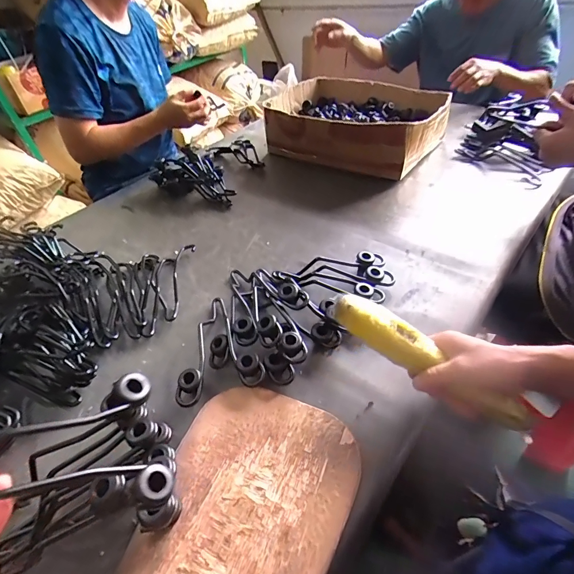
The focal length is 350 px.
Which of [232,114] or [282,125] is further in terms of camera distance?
[232,114]

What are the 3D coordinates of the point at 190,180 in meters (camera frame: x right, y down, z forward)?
(-0.242, -0.265, 0.874)

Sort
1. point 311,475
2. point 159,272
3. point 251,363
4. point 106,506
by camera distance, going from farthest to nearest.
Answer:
point 159,272 > point 251,363 > point 311,475 > point 106,506

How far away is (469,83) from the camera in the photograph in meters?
1.106

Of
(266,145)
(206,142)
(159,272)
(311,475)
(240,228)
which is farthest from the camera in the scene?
(206,142)

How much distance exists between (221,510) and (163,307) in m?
0.347

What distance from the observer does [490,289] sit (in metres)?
0.579

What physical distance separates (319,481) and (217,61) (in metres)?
2.381

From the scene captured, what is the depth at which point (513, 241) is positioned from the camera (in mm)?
661

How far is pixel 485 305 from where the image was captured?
563 millimetres

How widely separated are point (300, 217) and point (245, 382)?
0.438 m

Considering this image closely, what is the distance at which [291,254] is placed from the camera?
701 millimetres

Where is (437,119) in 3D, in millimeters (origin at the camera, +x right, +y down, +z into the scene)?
(381, -423, 883)

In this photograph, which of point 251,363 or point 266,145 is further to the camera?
point 266,145

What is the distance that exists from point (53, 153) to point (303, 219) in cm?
164.8

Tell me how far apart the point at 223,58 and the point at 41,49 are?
1.553 metres

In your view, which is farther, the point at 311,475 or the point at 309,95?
the point at 309,95

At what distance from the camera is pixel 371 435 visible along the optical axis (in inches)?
17.39

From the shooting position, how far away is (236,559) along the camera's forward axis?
1.129ft

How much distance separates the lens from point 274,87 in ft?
7.525

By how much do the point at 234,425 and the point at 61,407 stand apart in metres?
0.267

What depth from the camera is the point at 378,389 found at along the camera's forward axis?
1.547 ft

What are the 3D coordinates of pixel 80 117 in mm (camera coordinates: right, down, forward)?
(-526, -432, 889)
